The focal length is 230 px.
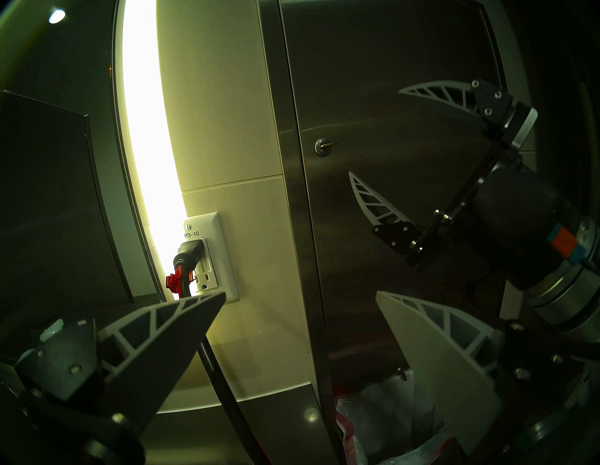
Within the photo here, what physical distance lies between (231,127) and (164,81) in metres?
0.095

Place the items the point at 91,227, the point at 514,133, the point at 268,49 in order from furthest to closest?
the point at 268,49 > the point at 91,227 > the point at 514,133

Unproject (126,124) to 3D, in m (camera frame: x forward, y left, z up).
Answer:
(0.194, 0.170, 0.107)

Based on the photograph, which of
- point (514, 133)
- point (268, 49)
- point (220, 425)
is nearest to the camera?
point (514, 133)

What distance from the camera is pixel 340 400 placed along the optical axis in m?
0.475

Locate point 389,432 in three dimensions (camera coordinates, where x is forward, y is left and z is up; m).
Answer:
(0.530, -0.248, -0.544)

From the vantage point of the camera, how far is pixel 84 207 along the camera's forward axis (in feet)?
0.662

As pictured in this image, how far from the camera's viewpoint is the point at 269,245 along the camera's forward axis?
29.2 cm

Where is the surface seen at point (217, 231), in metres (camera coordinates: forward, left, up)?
(0.271, 0.098, 0.002)

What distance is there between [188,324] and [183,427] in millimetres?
367

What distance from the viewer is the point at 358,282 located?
337 mm

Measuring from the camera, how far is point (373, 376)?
478 millimetres

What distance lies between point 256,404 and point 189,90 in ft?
1.454

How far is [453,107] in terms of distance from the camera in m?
0.153

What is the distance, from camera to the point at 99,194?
202 millimetres

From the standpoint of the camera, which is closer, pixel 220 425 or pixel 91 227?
pixel 91 227

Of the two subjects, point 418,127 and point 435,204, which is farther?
point 435,204

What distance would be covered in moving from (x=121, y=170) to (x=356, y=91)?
0.277 metres

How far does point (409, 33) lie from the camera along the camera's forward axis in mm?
266

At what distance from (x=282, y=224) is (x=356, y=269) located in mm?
129

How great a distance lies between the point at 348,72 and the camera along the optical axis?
0.860 feet

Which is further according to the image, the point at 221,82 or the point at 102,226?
the point at 221,82

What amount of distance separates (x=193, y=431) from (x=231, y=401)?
0.814ft
